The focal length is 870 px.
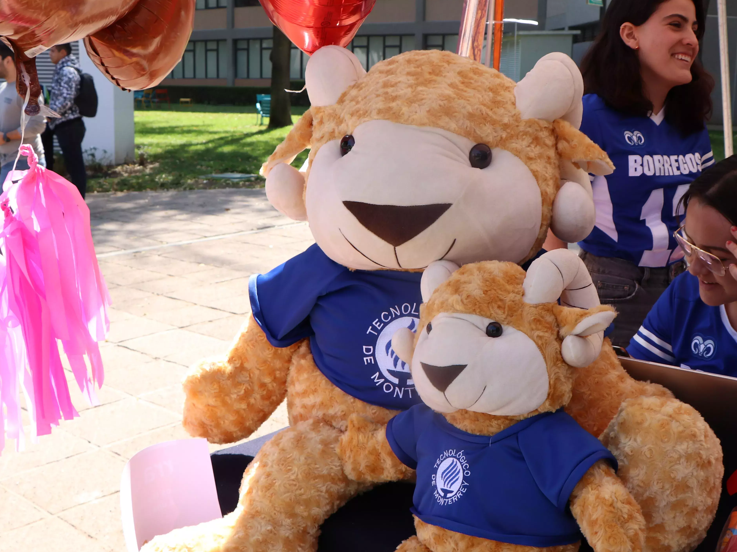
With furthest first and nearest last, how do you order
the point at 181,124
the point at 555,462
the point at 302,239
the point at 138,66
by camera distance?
the point at 181,124 > the point at 302,239 > the point at 138,66 > the point at 555,462

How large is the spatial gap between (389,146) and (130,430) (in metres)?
2.74

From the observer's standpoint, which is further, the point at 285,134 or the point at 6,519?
the point at 6,519

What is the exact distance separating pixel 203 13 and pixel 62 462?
39608mm

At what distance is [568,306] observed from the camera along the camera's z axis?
1.46 meters

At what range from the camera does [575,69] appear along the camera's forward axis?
5.31 feet

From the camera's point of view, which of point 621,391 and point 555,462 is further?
point 621,391

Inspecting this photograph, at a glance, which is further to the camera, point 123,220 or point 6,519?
point 123,220

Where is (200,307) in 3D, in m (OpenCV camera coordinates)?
(-1.11, 0.21, 5.89)

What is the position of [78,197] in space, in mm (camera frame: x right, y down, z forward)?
(-578, -158, 1812)

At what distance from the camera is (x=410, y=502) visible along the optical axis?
66.1 inches

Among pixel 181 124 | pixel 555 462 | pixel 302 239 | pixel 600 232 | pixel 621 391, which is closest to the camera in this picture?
pixel 555 462

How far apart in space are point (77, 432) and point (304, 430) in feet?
8.10

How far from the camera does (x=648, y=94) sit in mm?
2831

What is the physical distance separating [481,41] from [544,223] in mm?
1375

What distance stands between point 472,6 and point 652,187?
0.83 metres

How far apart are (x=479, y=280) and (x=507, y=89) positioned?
49 cm

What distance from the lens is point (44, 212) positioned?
1736mm

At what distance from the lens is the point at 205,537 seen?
1.59 metres

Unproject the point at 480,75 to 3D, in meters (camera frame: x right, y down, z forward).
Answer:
(0.22, -0.38, 1.67)

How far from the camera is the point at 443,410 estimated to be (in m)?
1.34

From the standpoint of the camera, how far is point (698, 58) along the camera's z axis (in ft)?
13.0

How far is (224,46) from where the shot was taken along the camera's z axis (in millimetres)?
39366
